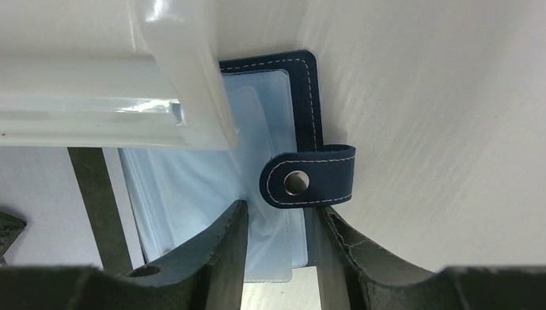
The point at (115, 113) is how far from the camera?
about 0.136 meters

Determine the additional camera distance of the point at (223, 0) over the point at (370, 292).
about 0.073 meters

Depth of the point at (498, 193) from the viewer?
about 0.157 meters

What's the distance from my viewpoint to the point at (300, 281)?
about 0.178 meters

distance camera the point at (319, 148)
about 0.145 meters

depth of the point at (150, 145)
about 0.138 meters

